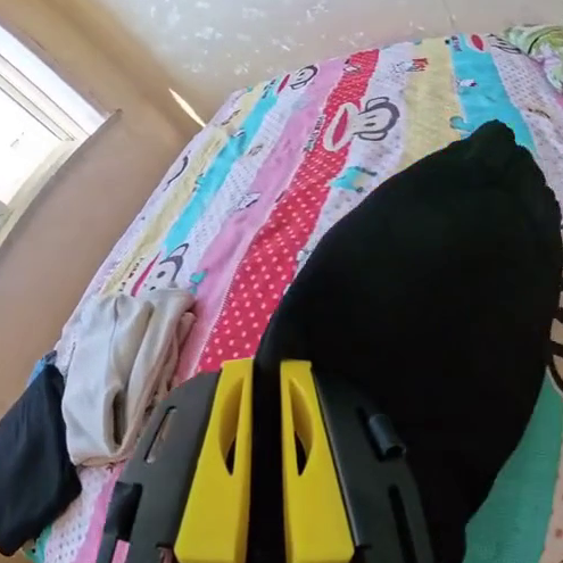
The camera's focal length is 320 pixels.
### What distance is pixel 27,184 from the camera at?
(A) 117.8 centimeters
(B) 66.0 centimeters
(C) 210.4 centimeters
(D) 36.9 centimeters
(A)

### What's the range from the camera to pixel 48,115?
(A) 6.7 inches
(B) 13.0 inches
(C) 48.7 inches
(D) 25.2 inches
(C)

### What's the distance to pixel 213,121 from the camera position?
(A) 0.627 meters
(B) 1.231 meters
(B)

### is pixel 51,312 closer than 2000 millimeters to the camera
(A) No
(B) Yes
(B)

